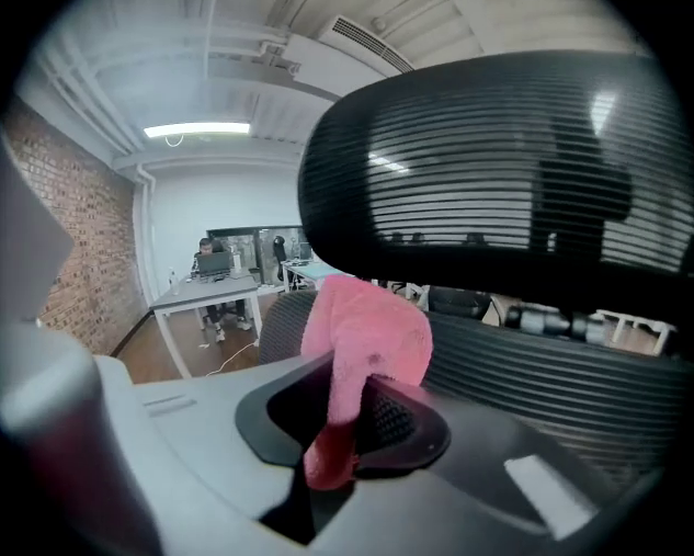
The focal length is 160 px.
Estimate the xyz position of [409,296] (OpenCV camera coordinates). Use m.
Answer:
(1.080, 0.325, 2.751)

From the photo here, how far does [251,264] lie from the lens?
297.3cm

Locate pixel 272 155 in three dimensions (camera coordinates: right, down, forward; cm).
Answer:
(-127.0, -208.3, 227.0)

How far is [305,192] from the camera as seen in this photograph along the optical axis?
0.097 m

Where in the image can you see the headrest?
(488, 162)

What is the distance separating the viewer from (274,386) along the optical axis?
0.053m

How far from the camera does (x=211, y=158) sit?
5.769 feet

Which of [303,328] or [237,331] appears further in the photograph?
[237,331]

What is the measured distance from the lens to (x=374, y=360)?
0.248 feet

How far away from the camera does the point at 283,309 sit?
162 millimetres

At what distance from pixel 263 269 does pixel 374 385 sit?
11.514 ft

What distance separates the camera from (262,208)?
2.792 meters

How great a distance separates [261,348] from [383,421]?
161 millimetres

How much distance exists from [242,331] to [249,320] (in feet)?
0.907

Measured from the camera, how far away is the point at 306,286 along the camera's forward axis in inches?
113.88

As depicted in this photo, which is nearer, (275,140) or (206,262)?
(206,262)

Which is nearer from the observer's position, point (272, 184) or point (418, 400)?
point (418, 400)

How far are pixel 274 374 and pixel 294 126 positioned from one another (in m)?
3.247
